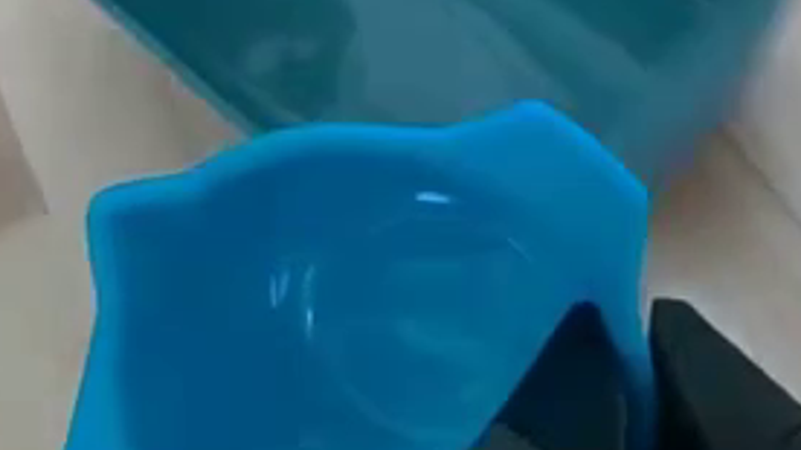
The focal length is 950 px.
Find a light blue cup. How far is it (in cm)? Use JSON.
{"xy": [343, 277], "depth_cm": 11.4}
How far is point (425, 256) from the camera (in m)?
0.111
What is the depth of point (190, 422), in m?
0.108
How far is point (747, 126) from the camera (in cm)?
25.6
